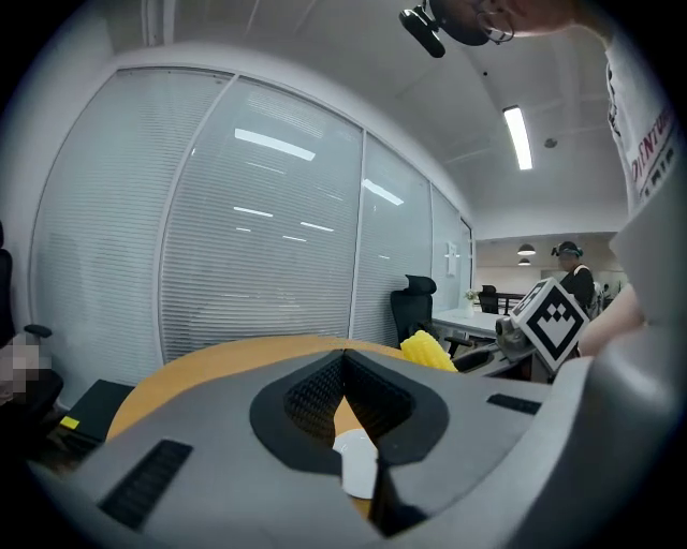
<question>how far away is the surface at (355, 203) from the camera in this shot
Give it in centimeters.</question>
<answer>106.8</answer>
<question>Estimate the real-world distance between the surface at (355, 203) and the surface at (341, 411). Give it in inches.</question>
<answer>43.8</answer>
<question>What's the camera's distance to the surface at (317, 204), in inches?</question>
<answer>36.0</answer>
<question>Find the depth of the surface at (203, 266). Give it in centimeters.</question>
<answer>60.9</answer>
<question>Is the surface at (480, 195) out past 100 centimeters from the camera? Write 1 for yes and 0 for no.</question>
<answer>1</answer>
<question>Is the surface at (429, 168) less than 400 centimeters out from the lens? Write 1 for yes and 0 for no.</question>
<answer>1</answer>
